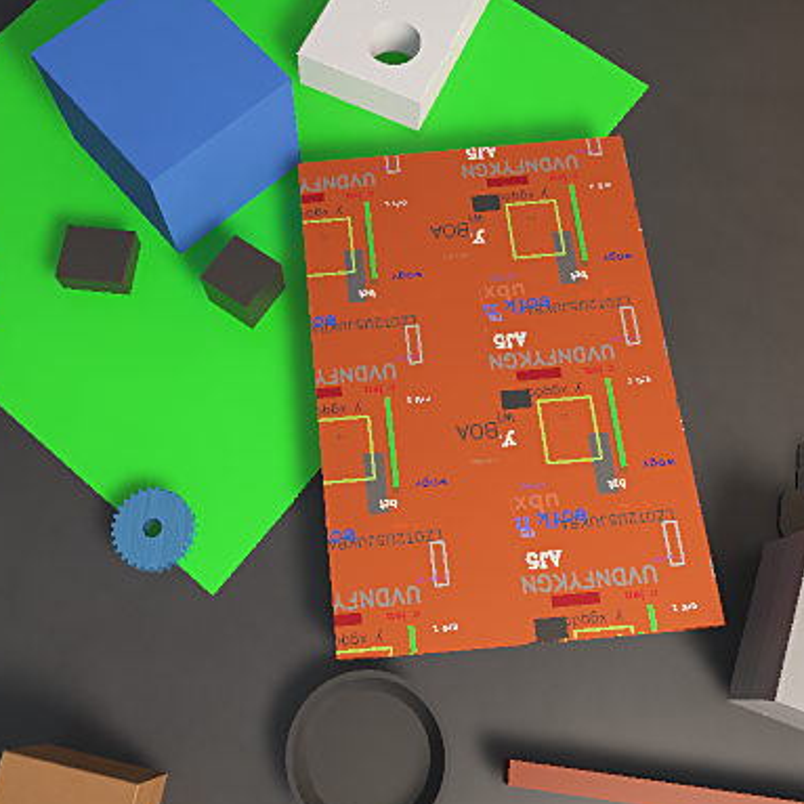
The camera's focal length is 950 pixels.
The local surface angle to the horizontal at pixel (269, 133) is 90°.
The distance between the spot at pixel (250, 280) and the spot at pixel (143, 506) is 10 cm.
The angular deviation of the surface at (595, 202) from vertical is 90°.
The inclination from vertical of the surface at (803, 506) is 90°.
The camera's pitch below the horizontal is 73°.
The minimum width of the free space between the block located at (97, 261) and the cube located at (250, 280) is 3 cm.
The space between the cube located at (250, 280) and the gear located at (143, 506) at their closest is 7 cm.
